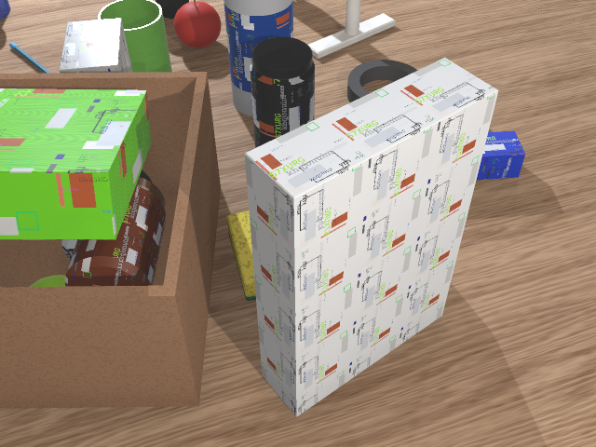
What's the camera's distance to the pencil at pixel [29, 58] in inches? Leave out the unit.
41.0

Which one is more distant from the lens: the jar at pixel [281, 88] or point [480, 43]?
point [480, 43]

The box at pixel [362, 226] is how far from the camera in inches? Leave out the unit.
19.9

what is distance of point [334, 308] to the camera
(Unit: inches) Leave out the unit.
21.9

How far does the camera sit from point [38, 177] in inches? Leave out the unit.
20.3

